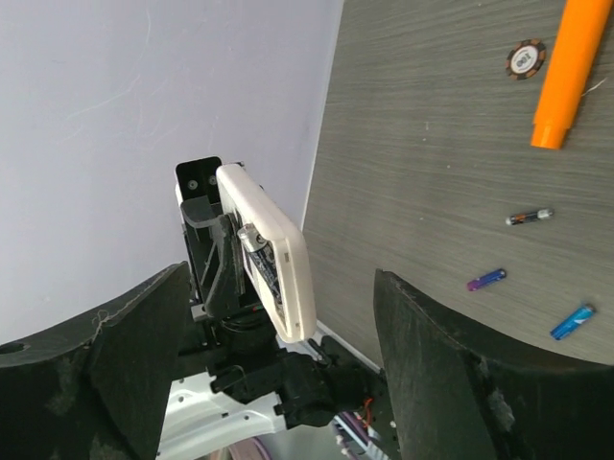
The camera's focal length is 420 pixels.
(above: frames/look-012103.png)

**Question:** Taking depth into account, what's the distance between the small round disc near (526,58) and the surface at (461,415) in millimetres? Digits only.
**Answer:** 459

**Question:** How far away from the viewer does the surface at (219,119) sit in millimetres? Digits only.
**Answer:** 716

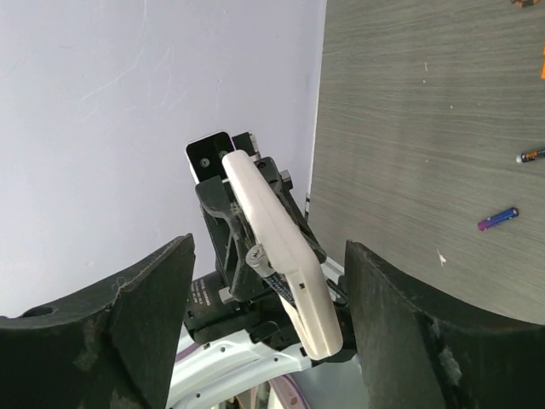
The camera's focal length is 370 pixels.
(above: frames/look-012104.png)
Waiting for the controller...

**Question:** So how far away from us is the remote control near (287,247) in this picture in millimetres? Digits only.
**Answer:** 137

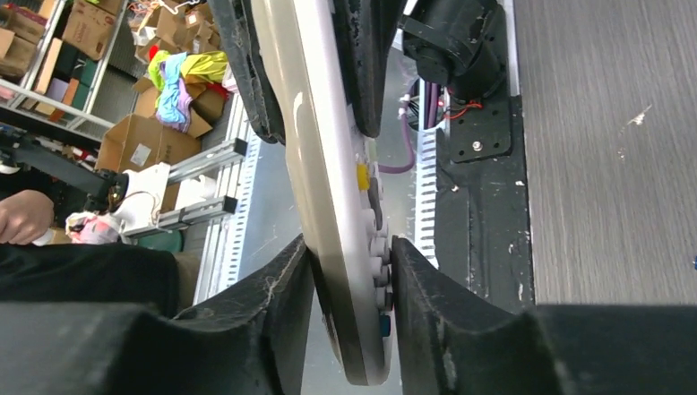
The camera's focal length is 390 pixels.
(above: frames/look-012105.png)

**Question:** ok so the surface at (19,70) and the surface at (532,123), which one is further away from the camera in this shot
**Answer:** surface at (19,70)

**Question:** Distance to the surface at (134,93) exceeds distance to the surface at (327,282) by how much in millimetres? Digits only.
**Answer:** 3452

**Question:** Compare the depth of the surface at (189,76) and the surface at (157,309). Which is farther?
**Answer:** surface at (189,76)

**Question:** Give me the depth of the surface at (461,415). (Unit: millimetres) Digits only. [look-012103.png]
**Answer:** 73

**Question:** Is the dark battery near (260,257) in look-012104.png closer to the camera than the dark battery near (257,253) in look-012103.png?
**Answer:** yes

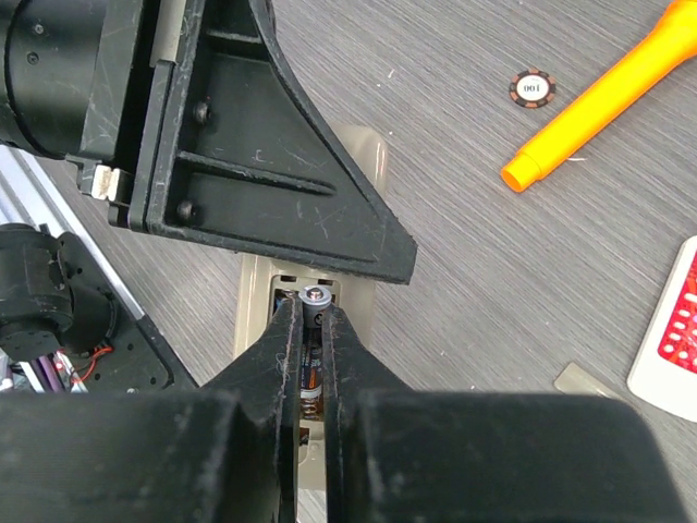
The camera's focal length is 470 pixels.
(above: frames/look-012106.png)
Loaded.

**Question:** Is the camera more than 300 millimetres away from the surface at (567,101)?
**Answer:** yes

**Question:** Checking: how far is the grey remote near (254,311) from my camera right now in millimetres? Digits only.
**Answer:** 164

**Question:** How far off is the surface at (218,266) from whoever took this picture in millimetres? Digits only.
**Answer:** 438

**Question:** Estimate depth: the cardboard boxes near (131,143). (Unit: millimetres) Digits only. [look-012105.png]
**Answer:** 2348

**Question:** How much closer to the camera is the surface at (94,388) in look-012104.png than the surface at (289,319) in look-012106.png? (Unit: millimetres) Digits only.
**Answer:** 57

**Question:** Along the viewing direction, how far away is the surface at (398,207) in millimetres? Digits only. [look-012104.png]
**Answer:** 527

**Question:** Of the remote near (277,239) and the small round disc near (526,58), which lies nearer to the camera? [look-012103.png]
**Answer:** remote

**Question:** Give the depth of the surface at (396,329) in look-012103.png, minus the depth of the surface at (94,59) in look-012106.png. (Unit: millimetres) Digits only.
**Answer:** -23

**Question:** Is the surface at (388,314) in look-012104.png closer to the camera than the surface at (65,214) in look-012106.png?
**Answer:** yes

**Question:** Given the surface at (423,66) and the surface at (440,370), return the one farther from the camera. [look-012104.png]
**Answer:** surface at (423,66)

